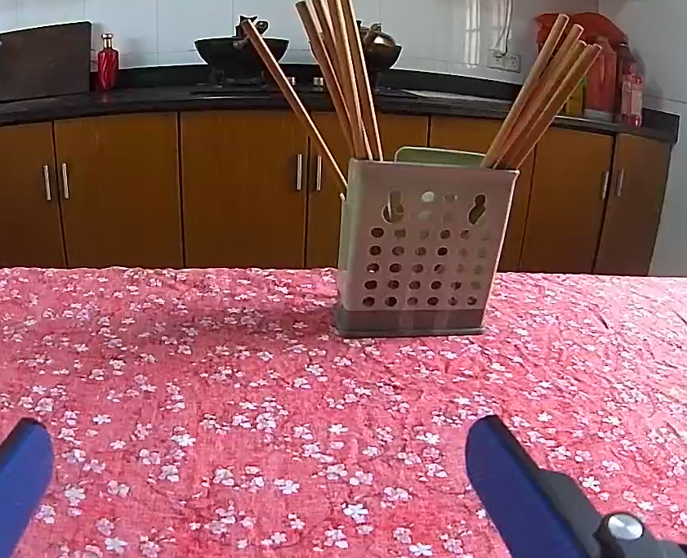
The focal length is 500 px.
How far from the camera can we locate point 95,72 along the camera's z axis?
1.62m

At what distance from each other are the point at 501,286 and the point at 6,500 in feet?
1.64

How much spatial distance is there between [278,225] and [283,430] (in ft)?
4.07

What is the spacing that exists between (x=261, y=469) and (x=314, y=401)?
70 mm

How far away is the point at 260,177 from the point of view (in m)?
1.42

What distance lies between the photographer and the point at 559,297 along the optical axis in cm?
50.5

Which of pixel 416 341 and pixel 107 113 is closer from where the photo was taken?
pixel 416 341

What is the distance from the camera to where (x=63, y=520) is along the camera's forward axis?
0.638ft

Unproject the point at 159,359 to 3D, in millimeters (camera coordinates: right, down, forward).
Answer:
(-130, 58, 339)

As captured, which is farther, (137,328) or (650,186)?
(650,186)

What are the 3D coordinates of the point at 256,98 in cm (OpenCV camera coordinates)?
(-23.2, -50.6, 132.6)

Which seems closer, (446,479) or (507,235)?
(446,479)

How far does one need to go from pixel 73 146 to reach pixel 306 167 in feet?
2.24

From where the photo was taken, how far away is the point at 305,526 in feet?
0.72

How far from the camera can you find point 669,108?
170.0 centimetres

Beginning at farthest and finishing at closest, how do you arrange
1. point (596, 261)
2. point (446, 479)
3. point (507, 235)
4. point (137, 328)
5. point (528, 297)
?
point (596, 261) > point (507, 235) > point (528, 297) > point (137, 328) > point (446, 479)

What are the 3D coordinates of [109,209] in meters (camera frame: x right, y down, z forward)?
(-0.676, -0.207, 1.345)

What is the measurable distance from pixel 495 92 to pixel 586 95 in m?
0.41

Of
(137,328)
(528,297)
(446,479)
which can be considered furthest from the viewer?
(528,297)

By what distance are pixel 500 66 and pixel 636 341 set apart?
1905 millimetres

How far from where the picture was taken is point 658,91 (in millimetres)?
1744

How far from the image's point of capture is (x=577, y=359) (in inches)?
15.30

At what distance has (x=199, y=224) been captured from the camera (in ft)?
4.69
